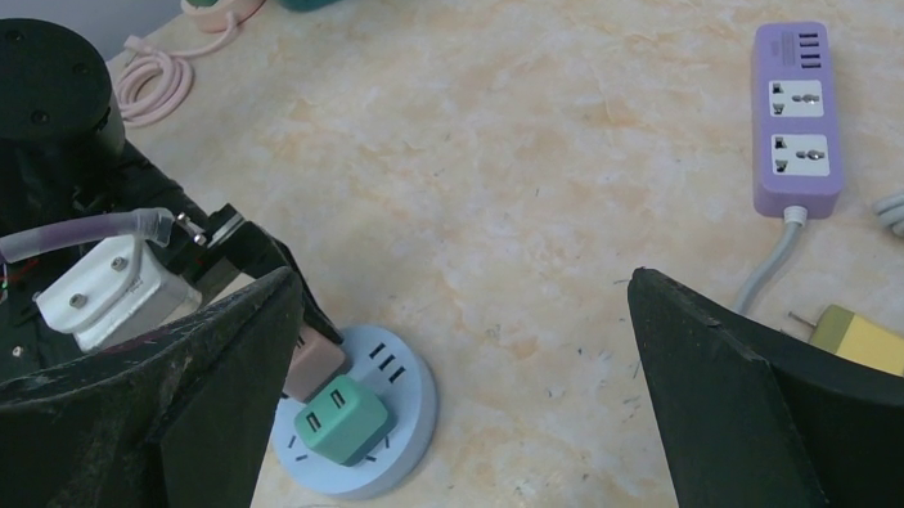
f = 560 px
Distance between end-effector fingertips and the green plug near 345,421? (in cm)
about 20.2 centimetres
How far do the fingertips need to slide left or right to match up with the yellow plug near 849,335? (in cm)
right 20.9 centimetres
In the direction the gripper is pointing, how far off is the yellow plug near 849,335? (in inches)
about 2.4 inches
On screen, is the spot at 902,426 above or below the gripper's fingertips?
below
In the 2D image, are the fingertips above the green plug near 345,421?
yes
